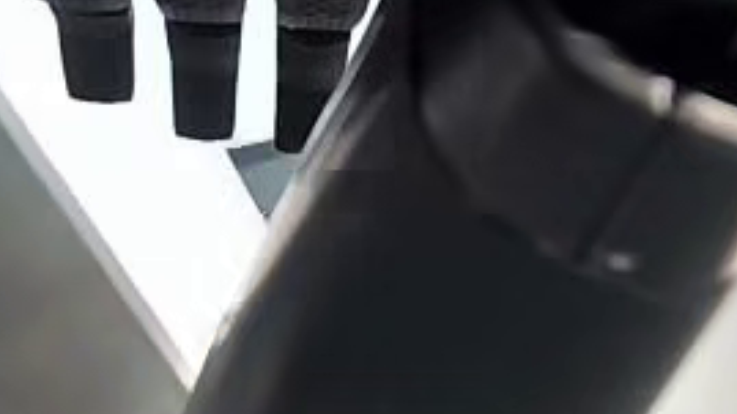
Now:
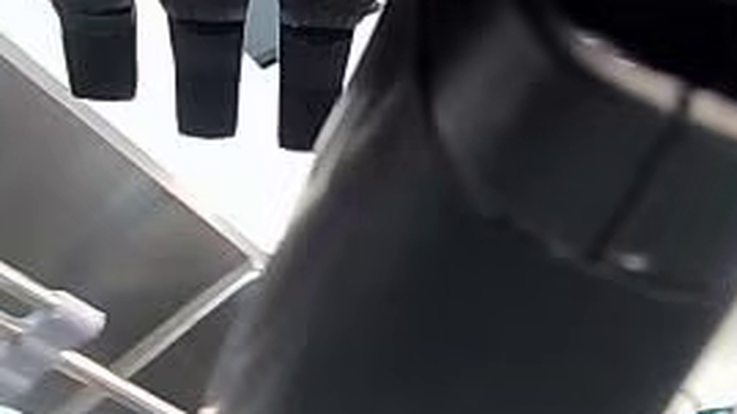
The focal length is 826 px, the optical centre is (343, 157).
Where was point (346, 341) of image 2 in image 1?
on the gripper
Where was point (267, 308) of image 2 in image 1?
on the gripper
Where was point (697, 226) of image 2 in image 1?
on the gripper
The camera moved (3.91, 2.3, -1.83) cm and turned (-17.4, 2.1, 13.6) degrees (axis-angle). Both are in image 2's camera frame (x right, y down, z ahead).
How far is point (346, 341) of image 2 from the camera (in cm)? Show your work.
Same point in image 1: it moves with the camera, so can't triangulate
Estimated depth ≈ 6.0 cm
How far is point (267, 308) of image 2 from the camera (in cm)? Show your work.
Same point in image 1: it moves with the camera, so can't triangulate
Estimated depth ≈ 6.9 cm
